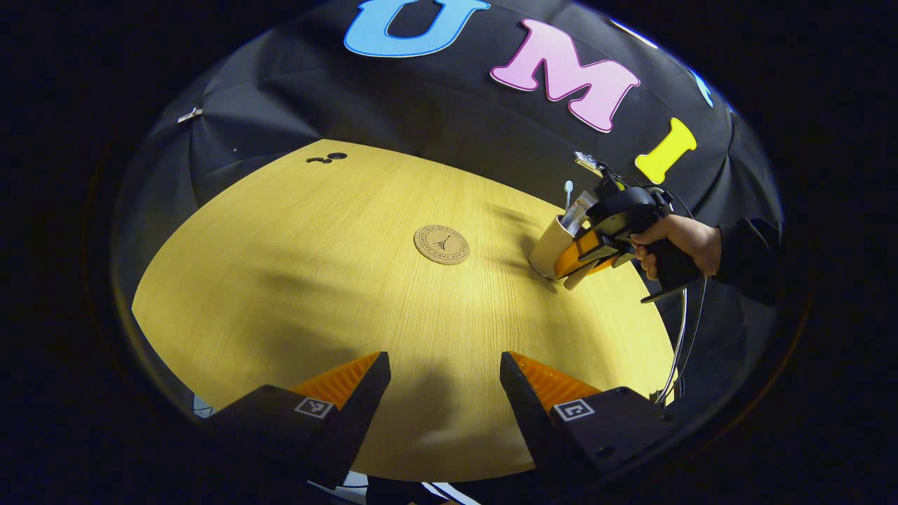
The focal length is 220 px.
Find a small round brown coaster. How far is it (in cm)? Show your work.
Location: (440, 243)
Opposite edges: (414, 234), (467, 255)
Size in pixels = √((467 - 414)² + (255 - 234)²) = 57 px
True size ≈ 9.3 cm
Depth = focal length · true size / size in pixels = 220 · 9.3 / 57 = 35.9 cm
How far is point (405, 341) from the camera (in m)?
0.22
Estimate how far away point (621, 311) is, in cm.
38.2
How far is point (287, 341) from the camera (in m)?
0.17
